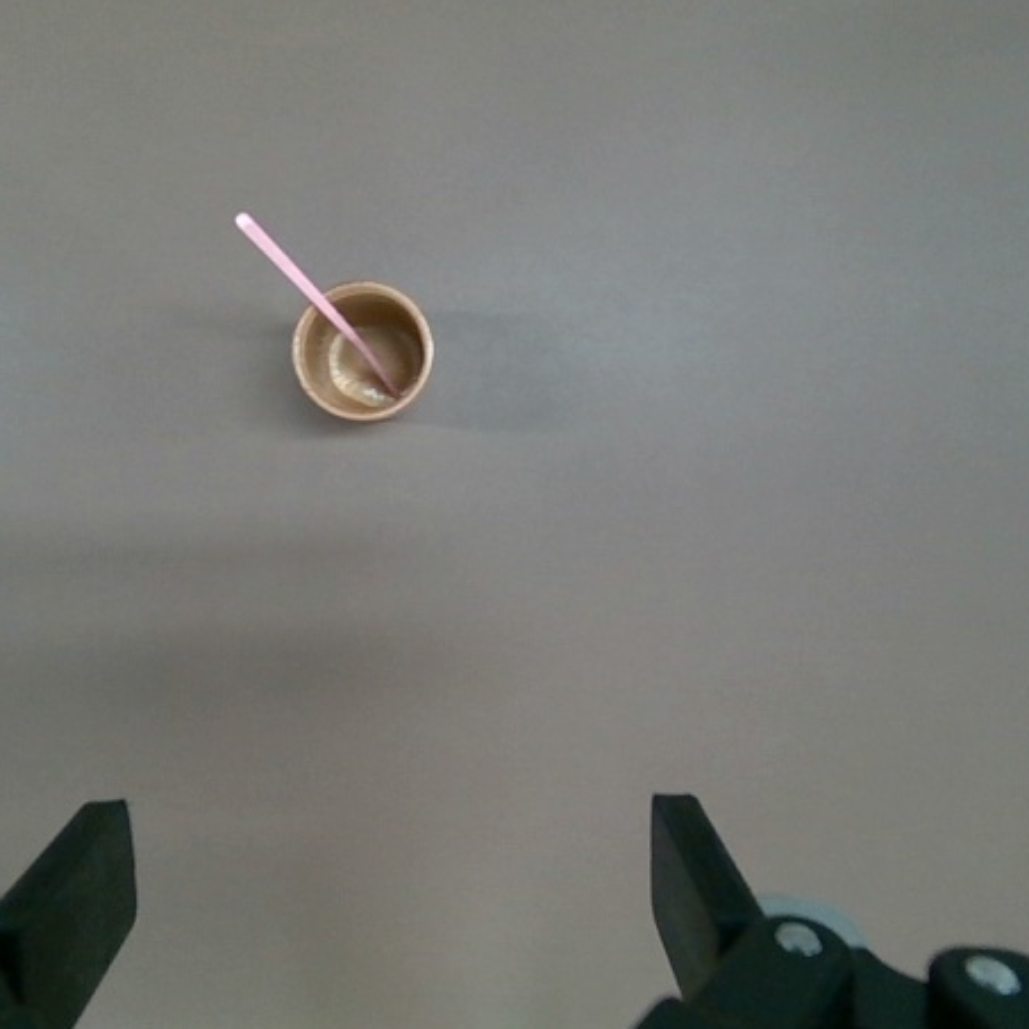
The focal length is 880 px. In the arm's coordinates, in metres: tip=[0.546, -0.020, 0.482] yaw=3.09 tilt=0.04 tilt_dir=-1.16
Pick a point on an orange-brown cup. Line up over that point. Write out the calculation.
Orange-brown cup: at (332, 369)
Spot straight below the gripper: (442, 521)
Gap right in the picture: about -0.068 m
Gap up in the picture: about 0.108 m
Picture right, in the arm's axes = (cos(yaw), sin(yaw)) = (cos(3.09), sin(3.09)) = (-0.999, 0.052)
Picture up, in the arm's axes = (-sin(yaw), cos(yaw)) = (-0.052, -0.999)
Move = gap right * picture right + gap up * picture up = -0.068 * (-0.999, 0.052) + 0.108 * (-0.052, -0.999) = (0.062, -0.111) m
Goal = tip + move = (0.546, -0.020) + (0.062, -0.111) = (0.608, -0.131) m
Distance to move = sqrt(0.062^2 + (-0.111)^2) = 0.127 m
Lined up already (within 0.02 m)? 0.127 >= 0.02, so no
